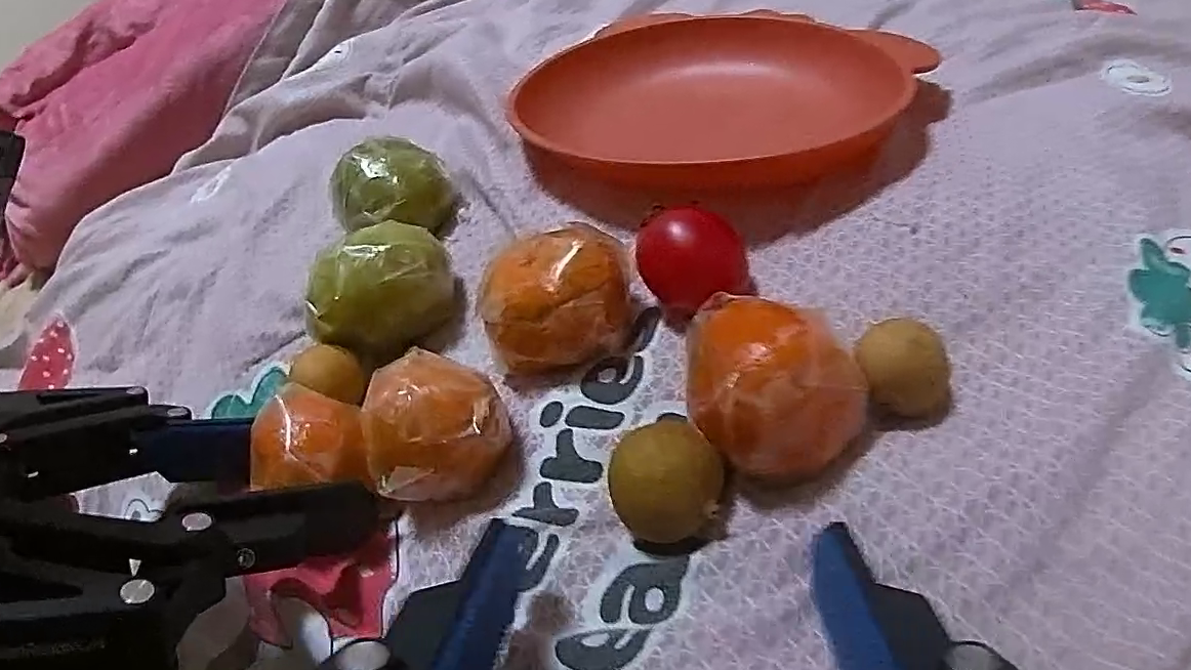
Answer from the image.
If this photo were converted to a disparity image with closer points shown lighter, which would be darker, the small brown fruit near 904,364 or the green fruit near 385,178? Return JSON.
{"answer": "the green fruit"}
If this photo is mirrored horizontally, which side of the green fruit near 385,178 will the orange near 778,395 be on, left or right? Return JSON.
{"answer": "left"}
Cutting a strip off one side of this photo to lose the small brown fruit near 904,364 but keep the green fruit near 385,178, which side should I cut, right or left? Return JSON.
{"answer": "right"}
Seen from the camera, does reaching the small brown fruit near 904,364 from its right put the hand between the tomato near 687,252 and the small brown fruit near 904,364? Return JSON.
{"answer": "no"}
